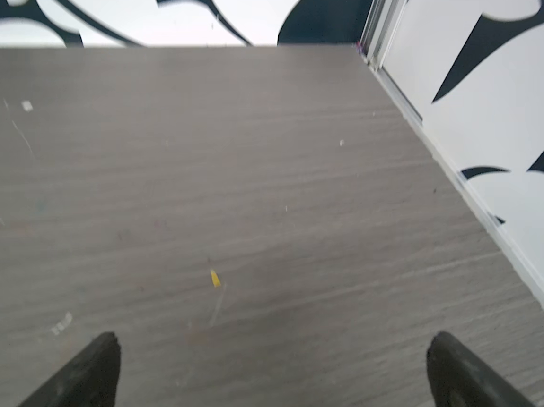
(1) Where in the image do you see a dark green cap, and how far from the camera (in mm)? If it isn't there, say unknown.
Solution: unknown
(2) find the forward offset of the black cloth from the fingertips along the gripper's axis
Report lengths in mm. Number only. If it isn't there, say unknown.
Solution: unknown
